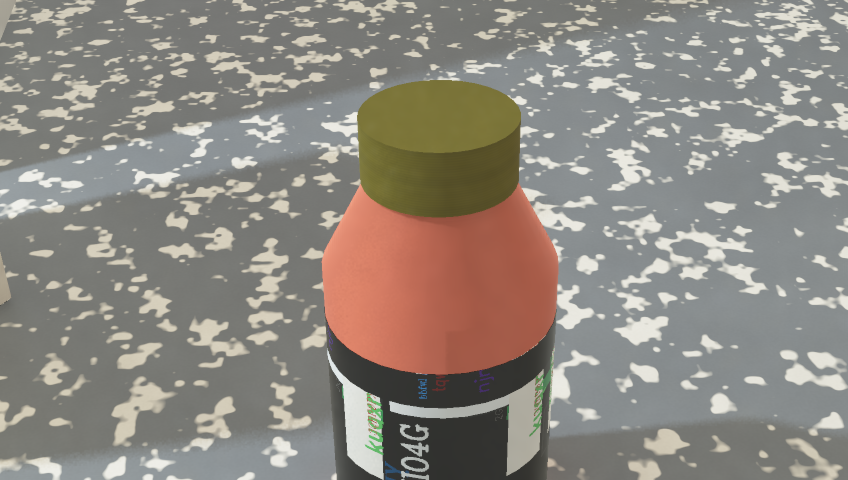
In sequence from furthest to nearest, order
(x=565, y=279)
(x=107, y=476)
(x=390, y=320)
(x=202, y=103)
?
1. (x=202, y=103)
2. (x=565, y=279)
3. (x=107, y=476)
4. (x=390, y=320)

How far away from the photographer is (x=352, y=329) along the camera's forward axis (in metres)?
0.220

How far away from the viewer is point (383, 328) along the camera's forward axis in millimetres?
214

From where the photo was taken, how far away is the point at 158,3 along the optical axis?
55.0cm

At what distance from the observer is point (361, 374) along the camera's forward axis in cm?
22.4

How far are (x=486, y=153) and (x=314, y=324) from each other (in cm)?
14.2

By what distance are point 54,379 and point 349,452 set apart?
0.369ft

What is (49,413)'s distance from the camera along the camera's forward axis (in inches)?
11.92

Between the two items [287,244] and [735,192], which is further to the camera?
[735,192]

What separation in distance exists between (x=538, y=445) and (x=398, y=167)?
0.071 m

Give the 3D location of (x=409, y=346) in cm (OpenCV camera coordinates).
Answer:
(-0.3, 2.0, 21.4)

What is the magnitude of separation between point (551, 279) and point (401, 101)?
44mm

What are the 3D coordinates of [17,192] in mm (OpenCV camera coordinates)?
(-139, -16, 400)

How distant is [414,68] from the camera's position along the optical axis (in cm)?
48.3

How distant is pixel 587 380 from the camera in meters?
0.311

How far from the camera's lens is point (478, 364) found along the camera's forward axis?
0.712 ft

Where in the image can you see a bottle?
[440,295]

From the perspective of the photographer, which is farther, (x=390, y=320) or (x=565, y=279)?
(x=565, y=279)
